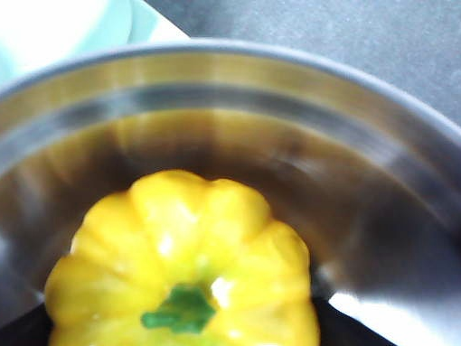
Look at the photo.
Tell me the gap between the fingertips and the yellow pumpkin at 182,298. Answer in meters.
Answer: 0.028
